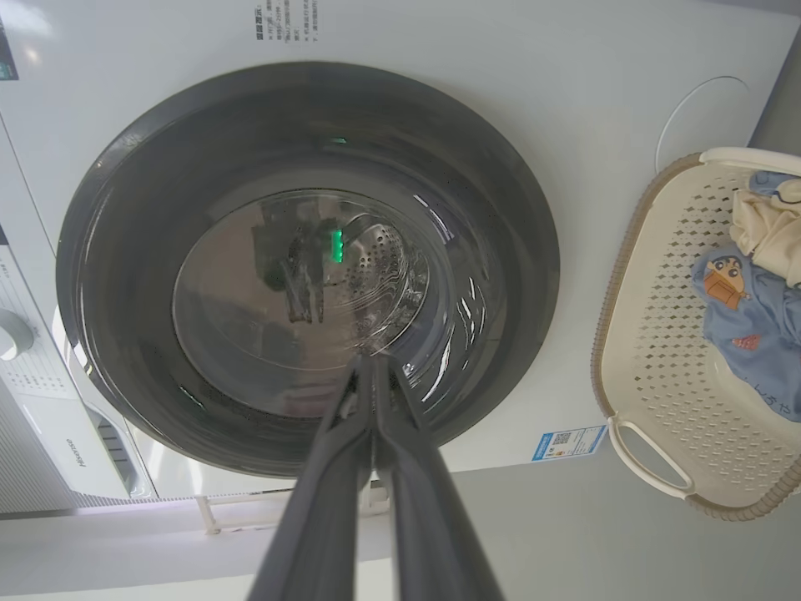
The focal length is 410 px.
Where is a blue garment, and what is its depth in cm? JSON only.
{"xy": [787, 336], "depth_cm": 32.5}
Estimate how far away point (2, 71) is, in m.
0.290
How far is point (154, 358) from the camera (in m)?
0.420
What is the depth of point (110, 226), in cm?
31.7
